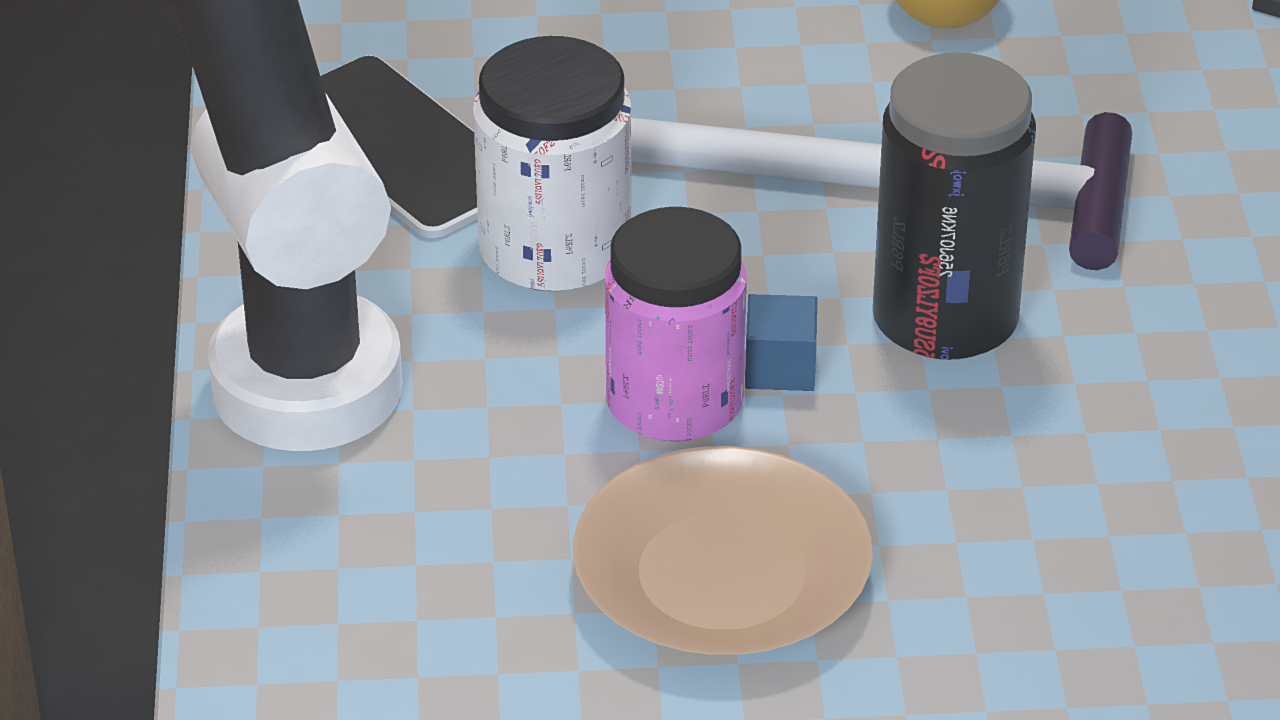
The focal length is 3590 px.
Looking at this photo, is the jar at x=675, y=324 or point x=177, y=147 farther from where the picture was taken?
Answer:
Point x=177, y=147.
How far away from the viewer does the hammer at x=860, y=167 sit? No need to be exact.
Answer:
About 2.0 meters.
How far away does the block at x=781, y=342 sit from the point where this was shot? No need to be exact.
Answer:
About 1.9 meters.
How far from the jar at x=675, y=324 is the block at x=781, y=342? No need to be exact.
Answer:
About 0.1 meters.
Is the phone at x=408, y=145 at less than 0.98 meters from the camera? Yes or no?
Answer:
No.
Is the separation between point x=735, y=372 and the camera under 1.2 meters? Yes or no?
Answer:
No.
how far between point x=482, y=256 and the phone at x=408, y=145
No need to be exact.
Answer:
About 0.1 meters.
